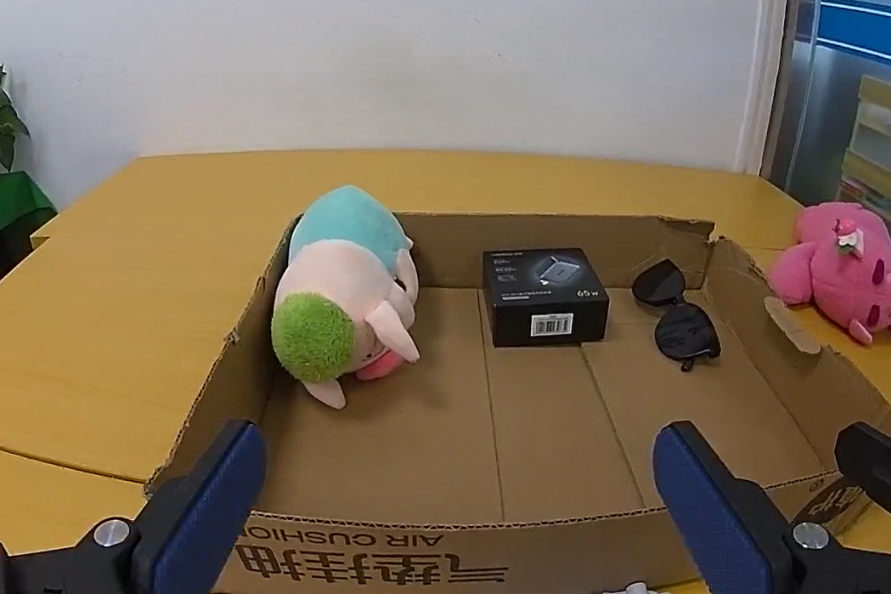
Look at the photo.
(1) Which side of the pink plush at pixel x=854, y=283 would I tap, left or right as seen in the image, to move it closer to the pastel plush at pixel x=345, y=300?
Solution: right
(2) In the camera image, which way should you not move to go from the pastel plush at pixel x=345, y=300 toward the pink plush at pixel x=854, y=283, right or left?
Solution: left
